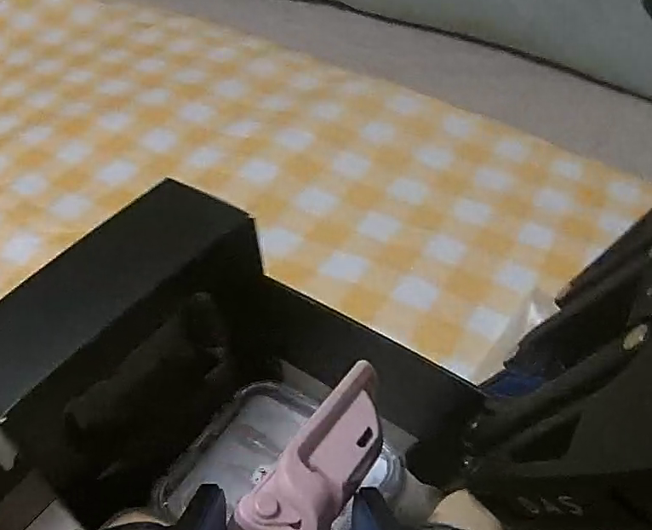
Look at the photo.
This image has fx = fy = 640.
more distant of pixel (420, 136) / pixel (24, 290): Pixel (420, 136).
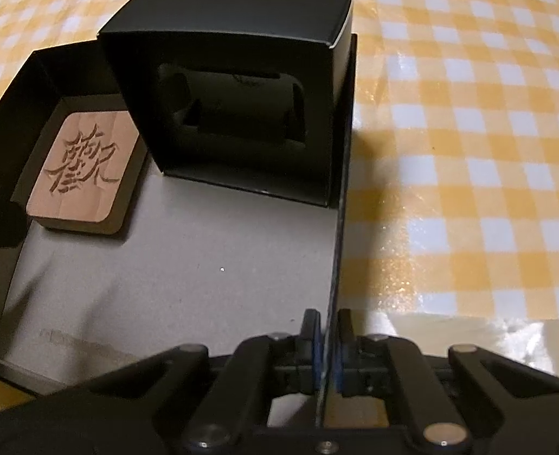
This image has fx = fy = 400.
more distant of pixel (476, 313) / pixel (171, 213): Pixel (171, 213).
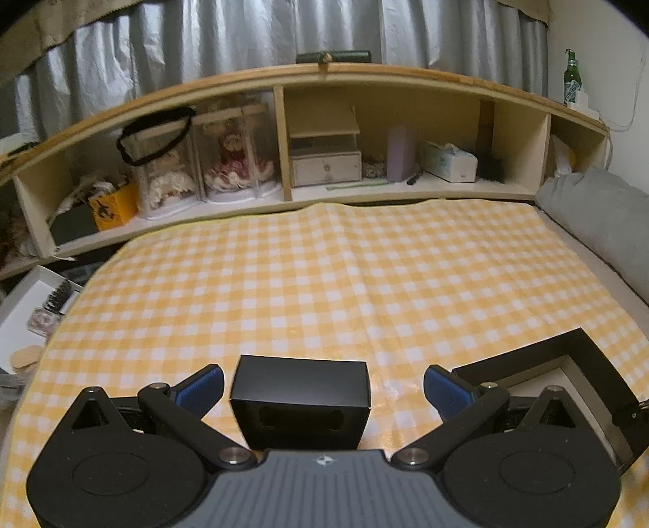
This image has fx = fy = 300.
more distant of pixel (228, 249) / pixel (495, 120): Pixel (495, 120).
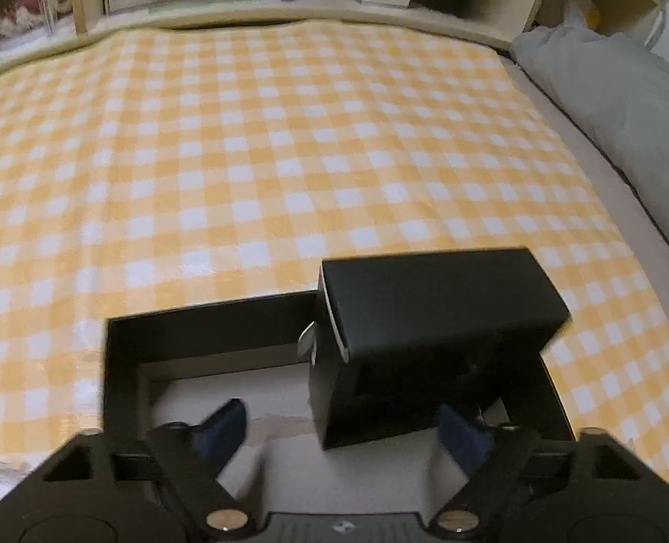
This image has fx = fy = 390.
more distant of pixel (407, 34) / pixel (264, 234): Pixel (407, 34).
